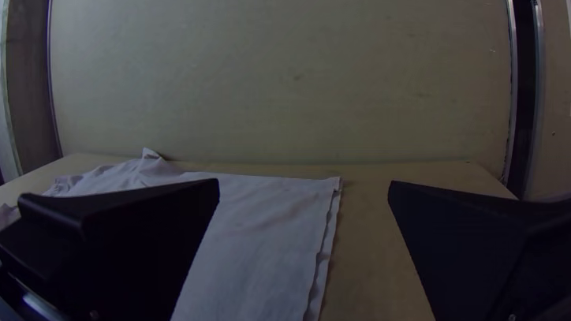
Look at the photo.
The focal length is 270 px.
How much distance separates the camera from the shirt located at [267, 254]?
1) 0.78 m
2) 0.49 m
3) 0.19 m
4) 0.31 m
-> 4
i need the depth for pixel [486, 185]
1) 0.18 m
2) 0.38 m
-> 2
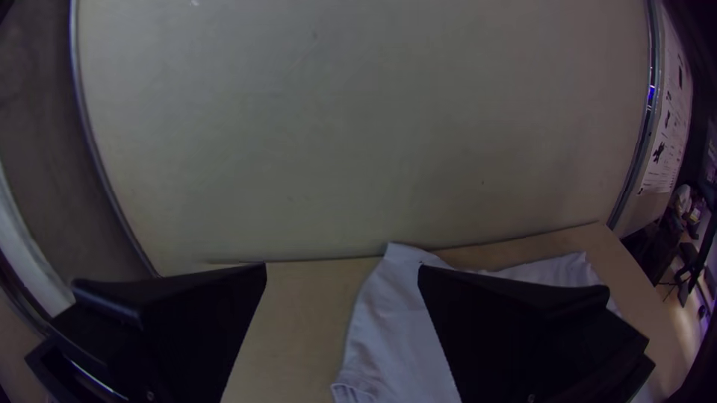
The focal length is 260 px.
How much distance separates the camera from the shirt located at [399, 328]?
1) 3.61 m
2) 0.38 m
3) 0.80 m
4) 1.70 m
-> 2
i need the depth for pixel [473, 45]
1) 0.31 m
2) 0.18 m
-> 1
